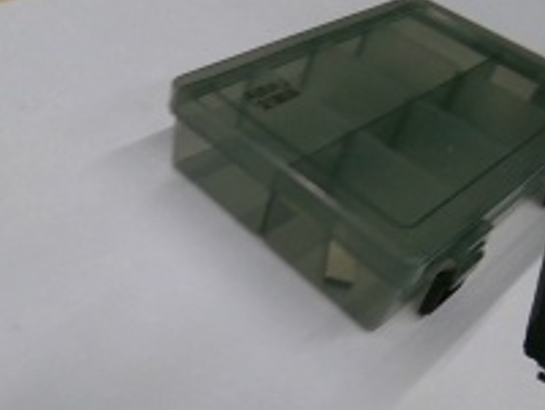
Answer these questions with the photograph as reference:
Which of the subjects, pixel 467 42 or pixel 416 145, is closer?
pixel 416 145

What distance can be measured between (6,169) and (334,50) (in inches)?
6.93

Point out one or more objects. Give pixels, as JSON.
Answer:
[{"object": "box", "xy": [389, 147]}]

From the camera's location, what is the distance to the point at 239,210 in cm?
26.4

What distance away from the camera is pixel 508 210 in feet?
0.865

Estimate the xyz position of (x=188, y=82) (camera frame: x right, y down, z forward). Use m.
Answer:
(-0.038, -0.054, 0.262)

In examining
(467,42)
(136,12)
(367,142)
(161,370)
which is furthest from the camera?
(136,12)

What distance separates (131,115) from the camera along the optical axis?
1.028 ft

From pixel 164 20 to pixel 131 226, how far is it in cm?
19.4

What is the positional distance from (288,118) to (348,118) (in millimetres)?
52

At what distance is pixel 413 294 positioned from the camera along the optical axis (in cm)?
24.2

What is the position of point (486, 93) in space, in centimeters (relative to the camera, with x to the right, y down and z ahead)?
(10.9, -5.7, 32.2)

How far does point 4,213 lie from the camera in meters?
0.245

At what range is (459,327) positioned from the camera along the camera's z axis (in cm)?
25.2

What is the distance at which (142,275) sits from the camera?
236 millimetres

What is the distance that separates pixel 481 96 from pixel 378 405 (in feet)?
0.601

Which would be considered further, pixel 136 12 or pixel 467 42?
pixel 136 12

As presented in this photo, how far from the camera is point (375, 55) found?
1.170ft
